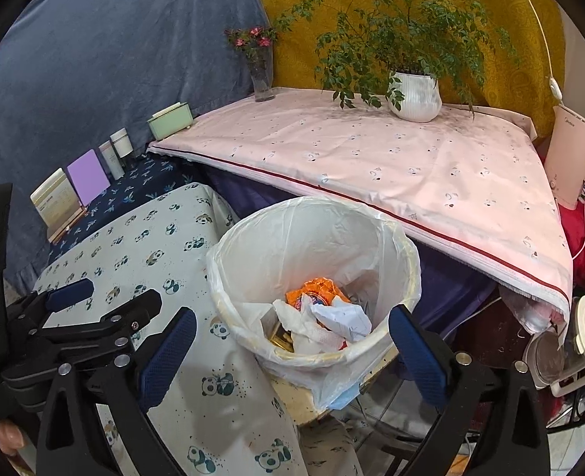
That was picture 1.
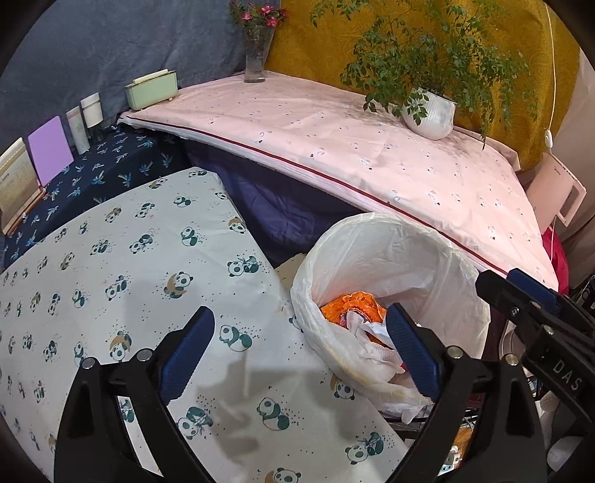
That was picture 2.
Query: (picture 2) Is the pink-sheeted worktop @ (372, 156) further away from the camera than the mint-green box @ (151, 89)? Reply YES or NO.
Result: NO
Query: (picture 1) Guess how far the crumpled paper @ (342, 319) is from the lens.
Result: 31.6 centimeters
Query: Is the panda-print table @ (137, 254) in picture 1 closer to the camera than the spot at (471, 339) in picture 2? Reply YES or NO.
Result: NO
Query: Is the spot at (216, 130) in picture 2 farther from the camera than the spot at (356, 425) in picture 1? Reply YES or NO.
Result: NO
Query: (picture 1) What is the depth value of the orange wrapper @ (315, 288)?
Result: 42.0 centimeters
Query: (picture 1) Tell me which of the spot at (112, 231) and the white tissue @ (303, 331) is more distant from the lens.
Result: the spot at (112, 231)
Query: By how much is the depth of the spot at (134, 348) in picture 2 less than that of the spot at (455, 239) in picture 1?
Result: 7.1 centimeters
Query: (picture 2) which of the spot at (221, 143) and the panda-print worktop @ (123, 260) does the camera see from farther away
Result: the spot at (221, 143)
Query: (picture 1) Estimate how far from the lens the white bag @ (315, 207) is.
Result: 36.9 centimeters
